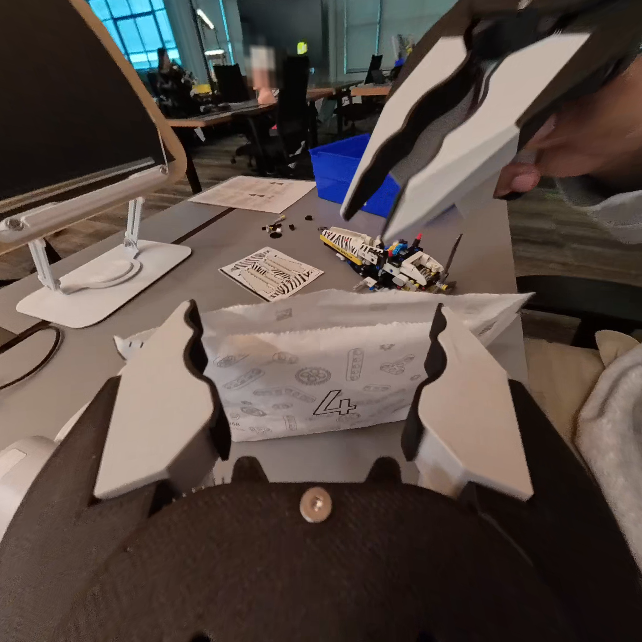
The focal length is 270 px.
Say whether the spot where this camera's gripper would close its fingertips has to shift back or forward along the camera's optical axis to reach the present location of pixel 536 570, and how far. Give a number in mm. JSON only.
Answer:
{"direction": "back", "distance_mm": 109}

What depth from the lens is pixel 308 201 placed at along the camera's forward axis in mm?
656

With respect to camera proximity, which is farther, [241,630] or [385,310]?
[385,310]

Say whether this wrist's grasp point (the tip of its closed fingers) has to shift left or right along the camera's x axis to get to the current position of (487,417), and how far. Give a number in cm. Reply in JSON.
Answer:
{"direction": "right", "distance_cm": 4.4}

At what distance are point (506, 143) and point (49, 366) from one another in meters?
0.462

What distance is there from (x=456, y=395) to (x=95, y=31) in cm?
57.6

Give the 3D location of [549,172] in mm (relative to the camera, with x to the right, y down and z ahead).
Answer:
(153, -100, 181)

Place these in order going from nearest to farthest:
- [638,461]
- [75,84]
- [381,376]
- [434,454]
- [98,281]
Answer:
[434,454] < [381,376] < [638,461] < [75,84] < [98,281]

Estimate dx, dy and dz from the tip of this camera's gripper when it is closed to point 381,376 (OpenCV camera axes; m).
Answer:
(0.037, 0.049, 0.014)

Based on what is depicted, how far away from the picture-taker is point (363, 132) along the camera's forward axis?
165.08 inches

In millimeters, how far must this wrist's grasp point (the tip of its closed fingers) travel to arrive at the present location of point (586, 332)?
531

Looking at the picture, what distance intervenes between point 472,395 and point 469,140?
0.341 ft

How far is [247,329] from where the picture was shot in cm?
14.3

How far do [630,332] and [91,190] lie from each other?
78.2 centimetres

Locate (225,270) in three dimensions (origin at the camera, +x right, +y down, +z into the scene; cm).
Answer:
(-15.8, -8.3, 44.5)

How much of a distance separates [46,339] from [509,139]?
504 mm

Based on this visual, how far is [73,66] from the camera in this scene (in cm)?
32.1

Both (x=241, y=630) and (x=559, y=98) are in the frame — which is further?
(x=559, y=98)

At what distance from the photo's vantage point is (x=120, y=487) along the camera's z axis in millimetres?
56

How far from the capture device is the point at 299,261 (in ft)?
1.490

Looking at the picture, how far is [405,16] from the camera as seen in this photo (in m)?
4.906

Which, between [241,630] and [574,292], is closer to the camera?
[241,630]

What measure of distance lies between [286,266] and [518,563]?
1.422ft

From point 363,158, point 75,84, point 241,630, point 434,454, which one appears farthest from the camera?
point 75,84

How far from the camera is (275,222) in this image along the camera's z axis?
1.896ft

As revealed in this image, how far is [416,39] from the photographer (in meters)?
4.987

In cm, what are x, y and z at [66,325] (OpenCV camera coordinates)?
(-34.2, 0.7, 36.3)
